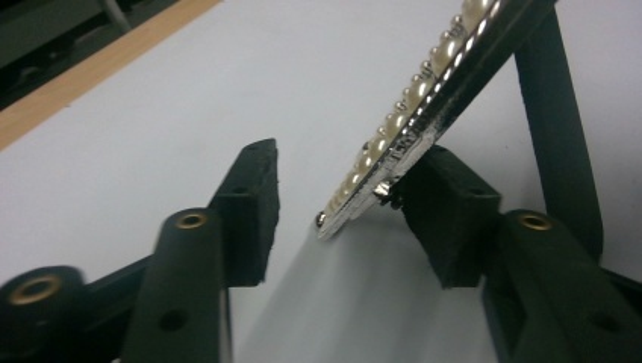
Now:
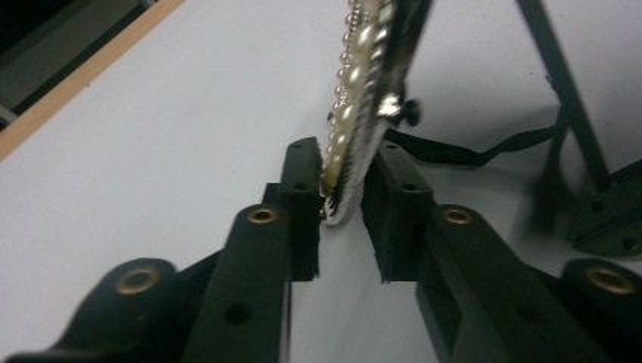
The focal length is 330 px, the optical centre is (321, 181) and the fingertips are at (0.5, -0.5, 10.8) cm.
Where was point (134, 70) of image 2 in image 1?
[123, 94]
